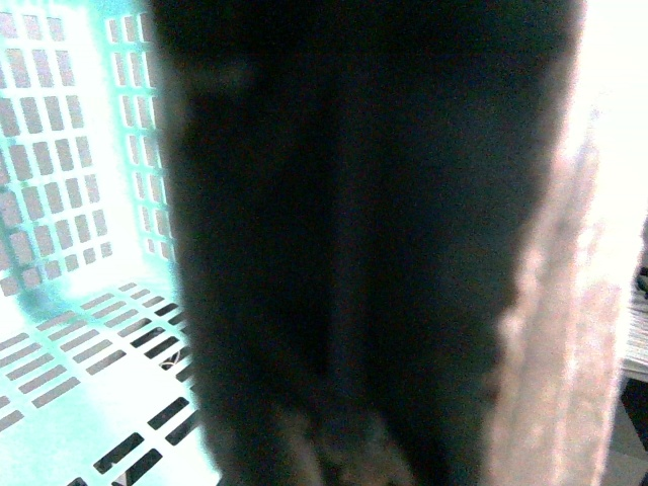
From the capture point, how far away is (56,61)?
0.830 feet

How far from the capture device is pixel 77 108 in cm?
26.8

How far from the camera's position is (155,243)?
311 mm

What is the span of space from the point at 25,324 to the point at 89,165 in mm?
117

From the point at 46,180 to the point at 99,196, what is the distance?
34 mm

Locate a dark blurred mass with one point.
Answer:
[354,244]

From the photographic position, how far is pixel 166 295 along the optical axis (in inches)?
12.91

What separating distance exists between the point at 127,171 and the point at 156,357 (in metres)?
0.14

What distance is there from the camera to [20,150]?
256mm

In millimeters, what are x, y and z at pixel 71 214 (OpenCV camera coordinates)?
(-179, -25, 284)

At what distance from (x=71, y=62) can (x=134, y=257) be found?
5.40 inches

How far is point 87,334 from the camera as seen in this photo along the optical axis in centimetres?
27.8

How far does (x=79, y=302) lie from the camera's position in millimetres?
306

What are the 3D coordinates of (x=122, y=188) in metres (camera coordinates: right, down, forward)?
(-0.148, -0.044, 0.295)

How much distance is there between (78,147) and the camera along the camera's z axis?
0.904 feet
